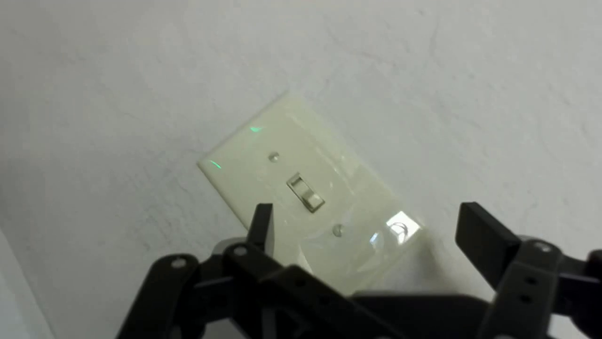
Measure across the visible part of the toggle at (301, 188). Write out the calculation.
True span ≈ 2.5 cm
Opposite edges: (291, 177), (318, 207)
Span in the image = √((318 - 291)² + (207 - 177)²) = 40 px
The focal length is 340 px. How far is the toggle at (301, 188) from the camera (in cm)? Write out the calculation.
Depth = focal length · true span / span in the image = 340 · 2.5 / 40 = 21.2 cm
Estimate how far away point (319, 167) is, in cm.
21.0
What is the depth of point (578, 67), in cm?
21.4
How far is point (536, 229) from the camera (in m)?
0.19
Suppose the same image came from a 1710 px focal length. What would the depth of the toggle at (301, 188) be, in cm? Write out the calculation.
Depth = focal length · true span / span in the image = 1710 · 2.5 / 40 = 106.9 cm
